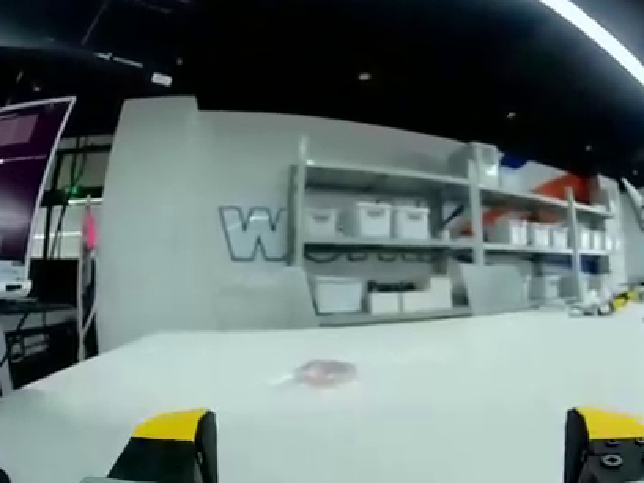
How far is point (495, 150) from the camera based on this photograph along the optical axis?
3.132 m

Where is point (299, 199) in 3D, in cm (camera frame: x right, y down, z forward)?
(-16.9, -31.7, 249.6)

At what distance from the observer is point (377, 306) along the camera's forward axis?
2.798 meters

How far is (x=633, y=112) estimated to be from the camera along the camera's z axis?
96.77 inches

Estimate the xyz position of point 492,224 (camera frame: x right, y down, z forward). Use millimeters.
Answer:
(1753, -206, 3162)

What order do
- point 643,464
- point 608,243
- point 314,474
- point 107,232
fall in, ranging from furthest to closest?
1. point 608,243
2. point 107,232
3. point 314,474
4. point 643,464

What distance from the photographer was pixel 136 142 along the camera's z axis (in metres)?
2.787

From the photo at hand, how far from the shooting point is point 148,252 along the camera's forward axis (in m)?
2.735

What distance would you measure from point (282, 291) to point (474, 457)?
1.393 metres

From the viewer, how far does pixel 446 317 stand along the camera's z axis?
2845 millimetres

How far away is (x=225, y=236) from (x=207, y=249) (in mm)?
209

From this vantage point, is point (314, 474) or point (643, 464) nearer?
point (643, 464)

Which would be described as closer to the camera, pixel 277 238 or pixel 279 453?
pixel 279 453

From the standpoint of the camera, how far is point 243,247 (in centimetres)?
303.5

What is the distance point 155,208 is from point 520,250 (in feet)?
11.652

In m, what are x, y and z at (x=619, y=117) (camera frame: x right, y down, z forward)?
(3.439, -1.653, 2.627)

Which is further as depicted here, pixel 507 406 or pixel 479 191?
pixel 479 191

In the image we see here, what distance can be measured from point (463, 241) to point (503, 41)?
186.2 centimetres

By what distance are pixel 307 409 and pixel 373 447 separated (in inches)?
4.57

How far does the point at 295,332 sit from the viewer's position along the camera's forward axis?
41.09 inches

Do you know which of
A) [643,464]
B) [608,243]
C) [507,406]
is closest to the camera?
[643,464]

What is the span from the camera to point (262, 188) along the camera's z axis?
3159 millimetres

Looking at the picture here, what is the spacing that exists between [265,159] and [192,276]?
1.286 meters
